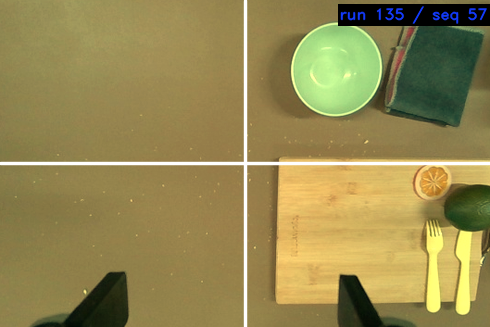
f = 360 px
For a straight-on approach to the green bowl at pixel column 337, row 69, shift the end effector 4.9 inches to the right and 5.4 inches up.
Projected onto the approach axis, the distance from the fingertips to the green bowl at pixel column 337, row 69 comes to 14.0 inches.
